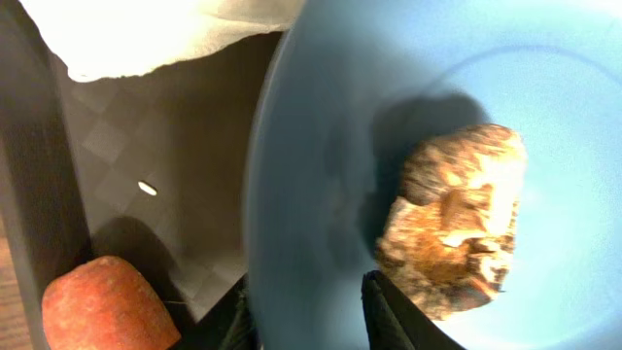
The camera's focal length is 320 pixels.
> Point x=328, y=255 is how far from the camera in cm?
roughly 10.3 cm
> What depth would a depth sensor at the camera report for point x=295, y=197 in cm?
roughly 9.7 cm
> point x=403, y=284 vs point x=222, y=305, which is further away
point x=403, y=284
> Please report the distance between the lens and point x=270, y=286. Give it in cm.
roughly 8.8 cm
> What is the Euclidean distance between point x=403, y=284 and point x=270, y=286 in cm?
roughly 3.9 cm
> Checking: how far is point x=336, y=131 from my camera right now in cm?
roughly 10.0 cm
> What's the z-distance of point x=300, y=29 from the camera in cm?
roughly 9.7 cm
> Report the point-to-point distance between point x=295, y=197 and point x=328, y=255. Give it in cm.
roughly 2.3 cm
